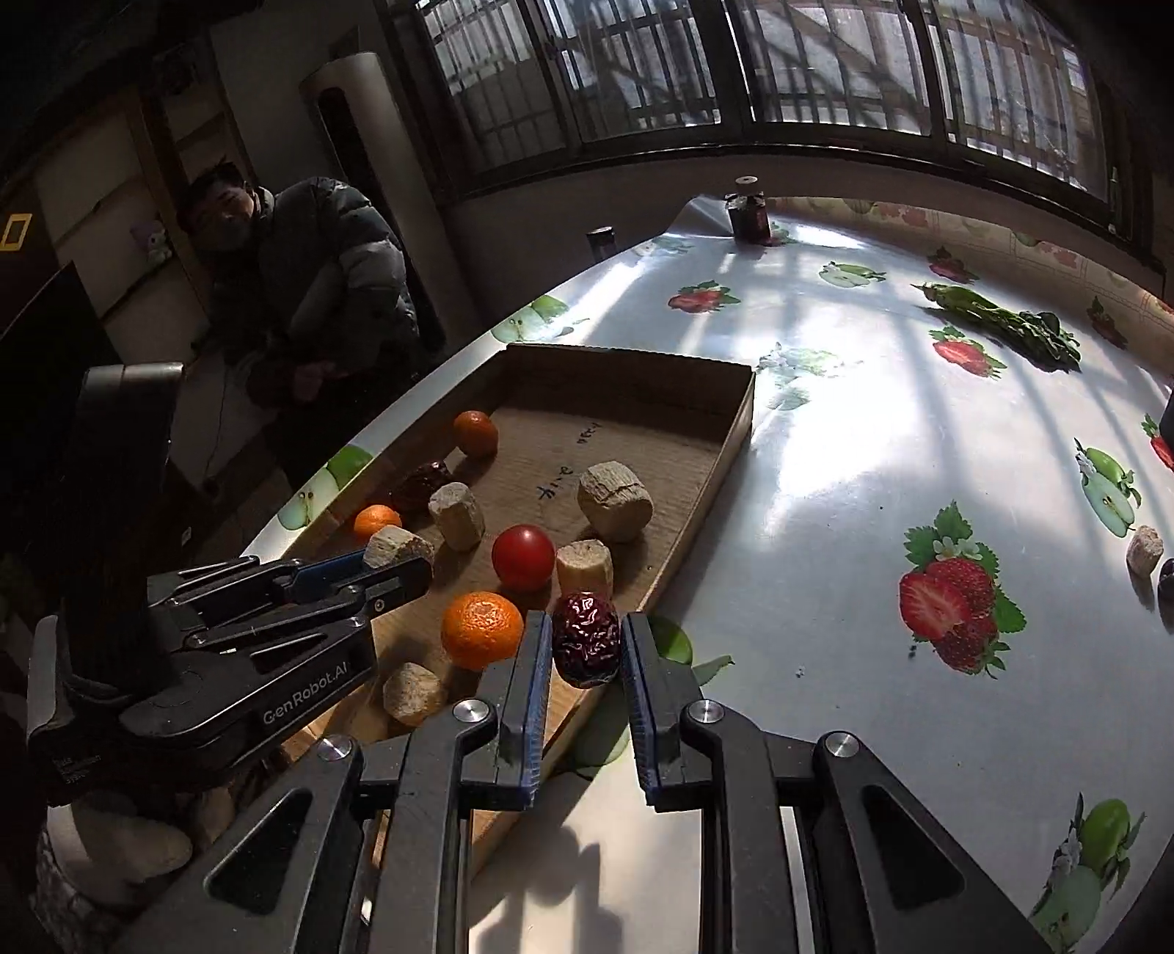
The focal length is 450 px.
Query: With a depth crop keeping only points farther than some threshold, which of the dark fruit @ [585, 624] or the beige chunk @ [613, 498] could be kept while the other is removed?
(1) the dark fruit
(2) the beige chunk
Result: (2) the beige chunk
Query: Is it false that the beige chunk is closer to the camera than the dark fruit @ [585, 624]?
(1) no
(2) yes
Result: (2) yes
